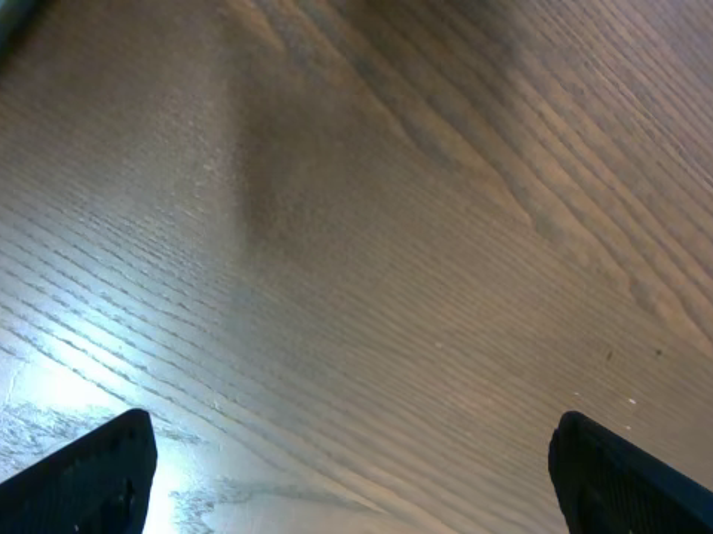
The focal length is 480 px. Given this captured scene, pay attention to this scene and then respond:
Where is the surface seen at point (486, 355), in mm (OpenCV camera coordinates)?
(74, 50, 275)

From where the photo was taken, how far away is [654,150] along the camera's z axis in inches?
11.33

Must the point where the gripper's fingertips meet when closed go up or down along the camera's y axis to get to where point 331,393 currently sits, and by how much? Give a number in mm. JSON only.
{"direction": "down", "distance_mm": 33}

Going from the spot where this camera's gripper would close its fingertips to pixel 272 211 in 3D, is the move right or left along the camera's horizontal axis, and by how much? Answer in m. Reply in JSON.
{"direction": "left", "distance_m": 0.038}

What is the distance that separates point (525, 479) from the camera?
0.295 meters

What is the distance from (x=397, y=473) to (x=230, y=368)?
0.369 ft

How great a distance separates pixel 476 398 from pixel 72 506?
237 millimetres

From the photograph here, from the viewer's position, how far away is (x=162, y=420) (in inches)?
9.09

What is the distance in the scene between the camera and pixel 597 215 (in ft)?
0.928

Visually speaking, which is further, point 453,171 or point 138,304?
point 453,171

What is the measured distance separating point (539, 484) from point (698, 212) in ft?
0.647

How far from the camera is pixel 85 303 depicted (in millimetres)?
215

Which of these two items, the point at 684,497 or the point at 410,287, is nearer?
the point at 684,497

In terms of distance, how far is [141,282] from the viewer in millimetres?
220

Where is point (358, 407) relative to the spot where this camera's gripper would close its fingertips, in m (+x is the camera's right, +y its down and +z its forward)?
(0.003, 0.041, 0.162)

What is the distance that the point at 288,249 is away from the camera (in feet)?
0.775

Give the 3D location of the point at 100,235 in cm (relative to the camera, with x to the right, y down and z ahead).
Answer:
(-11.4, -1.4, 21.3)

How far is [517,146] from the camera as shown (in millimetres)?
262

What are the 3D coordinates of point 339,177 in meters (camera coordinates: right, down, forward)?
(-0.008, -0.044, 0.238)

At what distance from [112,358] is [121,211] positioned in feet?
0.223

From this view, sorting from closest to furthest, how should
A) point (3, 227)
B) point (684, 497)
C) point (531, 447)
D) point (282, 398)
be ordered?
1. point (684, 497)
2. point (3, 227)
3. point (282, 398)
4. point (531, 447)

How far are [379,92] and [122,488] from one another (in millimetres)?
204

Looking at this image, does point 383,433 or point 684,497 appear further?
point 383,433

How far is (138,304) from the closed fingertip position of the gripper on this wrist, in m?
0.160

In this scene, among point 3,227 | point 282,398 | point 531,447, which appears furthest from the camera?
point 531,447

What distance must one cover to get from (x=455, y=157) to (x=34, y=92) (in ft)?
0.639

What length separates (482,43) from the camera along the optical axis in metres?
0.249
